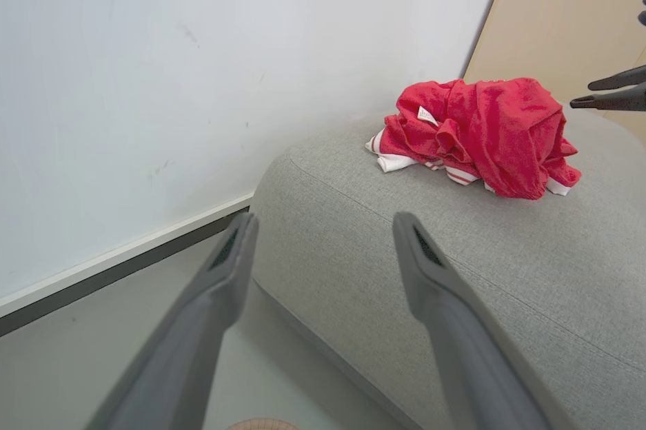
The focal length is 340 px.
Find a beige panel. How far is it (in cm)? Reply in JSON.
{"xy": [600, 3], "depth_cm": 112.8}
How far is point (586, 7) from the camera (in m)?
1.159
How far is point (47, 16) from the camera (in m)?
0.379
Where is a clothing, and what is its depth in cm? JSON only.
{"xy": [482, 134], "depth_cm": 39.1}
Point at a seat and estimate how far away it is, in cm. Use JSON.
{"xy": [496, 279], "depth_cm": 34.1}
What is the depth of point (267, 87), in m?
0.703
